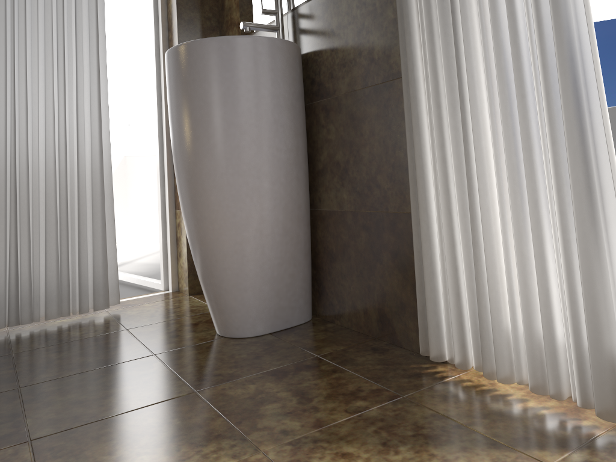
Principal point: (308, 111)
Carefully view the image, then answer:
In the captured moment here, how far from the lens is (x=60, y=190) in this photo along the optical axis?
1960 millimetres

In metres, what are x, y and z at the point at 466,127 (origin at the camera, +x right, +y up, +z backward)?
(0.35, -0.03, -1.14)

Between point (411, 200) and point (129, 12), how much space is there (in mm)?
2048

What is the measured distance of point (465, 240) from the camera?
44.9 inches

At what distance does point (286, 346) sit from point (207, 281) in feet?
1.01

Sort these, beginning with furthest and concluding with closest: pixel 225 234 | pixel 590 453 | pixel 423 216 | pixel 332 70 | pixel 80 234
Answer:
pixel 80 234 → pixel 332 70 → pixel 225 234 → pixel 423 216 → pixel 590 453

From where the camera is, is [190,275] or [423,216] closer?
[423,216]

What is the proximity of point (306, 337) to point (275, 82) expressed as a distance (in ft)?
2.50

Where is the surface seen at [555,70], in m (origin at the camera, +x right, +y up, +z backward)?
(0.47, 0.08, -0.99)

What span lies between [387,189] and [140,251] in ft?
5.32

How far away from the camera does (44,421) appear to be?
109 centimetres

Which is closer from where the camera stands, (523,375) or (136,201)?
(523,375)

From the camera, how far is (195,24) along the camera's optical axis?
2.39 metres

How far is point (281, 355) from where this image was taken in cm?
139

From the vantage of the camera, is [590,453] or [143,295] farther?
[143,295]

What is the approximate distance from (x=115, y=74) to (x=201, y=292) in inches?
51.8

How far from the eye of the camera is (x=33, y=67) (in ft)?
6.49

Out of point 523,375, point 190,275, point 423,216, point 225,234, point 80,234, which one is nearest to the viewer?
point 523,375

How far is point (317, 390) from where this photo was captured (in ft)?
3.78

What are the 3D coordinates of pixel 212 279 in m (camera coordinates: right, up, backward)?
(-0.29, -0.50, -1.56)

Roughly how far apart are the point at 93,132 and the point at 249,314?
0.98 metres

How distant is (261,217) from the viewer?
1.53m

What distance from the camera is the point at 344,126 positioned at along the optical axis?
1605 mm
